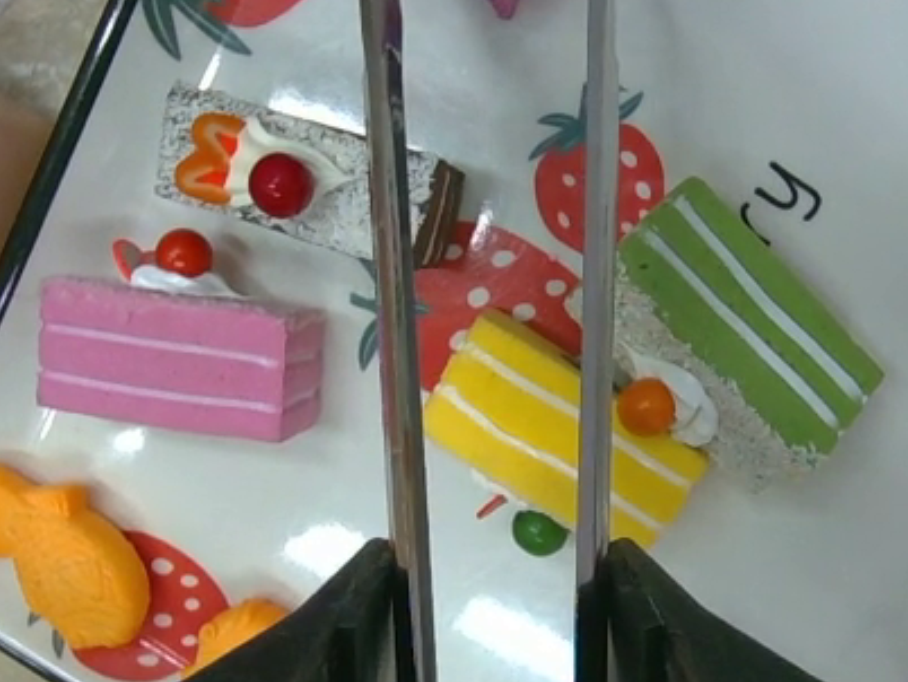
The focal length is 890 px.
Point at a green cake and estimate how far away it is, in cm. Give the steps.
Position in the image: (710, 303)
Edge pixels: (631, 232), (831, 447)
Apparent span = √((831 - 631)² + (447 - 232)²) = 294 px
True span ≈ 6.4 cm
Distance from the camera = focal length · true span / apparent span = 890 · 6.4 / 294 = 19.4 cm
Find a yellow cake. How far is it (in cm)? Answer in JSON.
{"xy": [504, 398], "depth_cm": 21.0}
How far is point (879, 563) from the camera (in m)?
0.233
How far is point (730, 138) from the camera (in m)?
0.215
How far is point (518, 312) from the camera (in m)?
0.232
